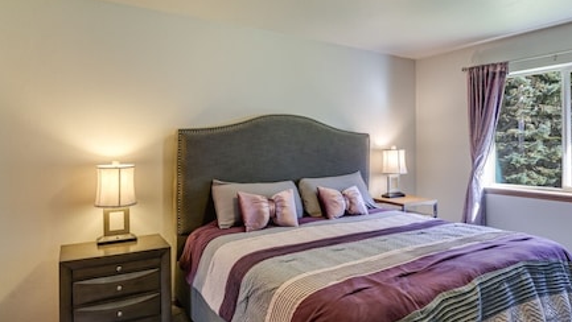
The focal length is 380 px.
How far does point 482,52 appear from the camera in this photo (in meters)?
3.99

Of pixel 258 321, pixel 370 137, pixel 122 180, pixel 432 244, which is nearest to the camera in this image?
pixel 258 321

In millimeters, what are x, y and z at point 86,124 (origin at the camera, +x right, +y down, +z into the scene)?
(-1490, -276, 2991)

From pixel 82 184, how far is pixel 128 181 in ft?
1.45

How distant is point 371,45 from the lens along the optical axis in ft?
13.6

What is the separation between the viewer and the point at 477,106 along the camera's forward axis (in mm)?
3963

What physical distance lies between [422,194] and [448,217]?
0.47 m

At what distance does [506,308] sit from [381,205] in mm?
2320

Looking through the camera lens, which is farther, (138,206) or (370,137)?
(370,137)

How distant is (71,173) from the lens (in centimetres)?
295

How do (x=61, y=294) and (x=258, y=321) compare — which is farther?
(x=61, y=294)

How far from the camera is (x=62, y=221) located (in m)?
2.93

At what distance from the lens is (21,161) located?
110 inches

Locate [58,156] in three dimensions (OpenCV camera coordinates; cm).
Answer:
(-164, -3, 291)

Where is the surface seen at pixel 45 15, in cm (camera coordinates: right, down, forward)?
(-170, -104, 286)

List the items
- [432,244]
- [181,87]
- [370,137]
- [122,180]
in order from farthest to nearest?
[370,137] > [181,87] > [122,180] > [432,244]

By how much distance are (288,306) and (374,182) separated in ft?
9.83

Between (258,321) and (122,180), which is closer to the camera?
(258,321)

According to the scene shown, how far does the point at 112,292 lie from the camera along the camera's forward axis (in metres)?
2.59

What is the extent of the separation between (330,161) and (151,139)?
1.74m

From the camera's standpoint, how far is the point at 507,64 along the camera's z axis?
146 inches

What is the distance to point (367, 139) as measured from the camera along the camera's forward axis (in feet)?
13.9

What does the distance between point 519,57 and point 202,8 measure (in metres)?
3.08
